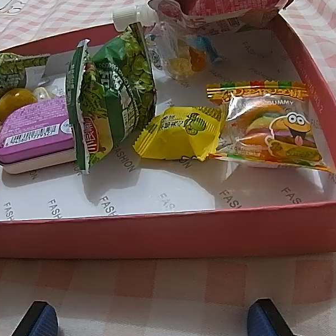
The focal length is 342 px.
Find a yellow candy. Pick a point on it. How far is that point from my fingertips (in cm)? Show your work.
Where the fingertips would meet: pixel (156, 311), depth ~ 12.9 cm
Yellow candy: pixel (178, 133), depth ~ 14.3 cm
Forward = object depth - fingertip depth = 14.3 - 12.9 = 1.4 cm
Right of the fingertips ~ 1.0 cm
Down from the fingertips ~ -7.2 cm
Total distance = sqrt(forward**2 + right**2 + down**2) = sqrt(1.4**2 + 1.0**2 + (-7.2)**2) = 7.4 cm
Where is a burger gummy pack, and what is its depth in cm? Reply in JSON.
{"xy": [274, 133], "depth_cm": 12.5}
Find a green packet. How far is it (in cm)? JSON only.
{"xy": [114, 100], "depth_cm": 14.2}
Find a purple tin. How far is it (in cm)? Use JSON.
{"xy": [37, 133], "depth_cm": 16.2}
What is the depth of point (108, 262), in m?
0.132
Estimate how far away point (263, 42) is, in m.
0.183
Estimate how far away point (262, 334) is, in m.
0.095
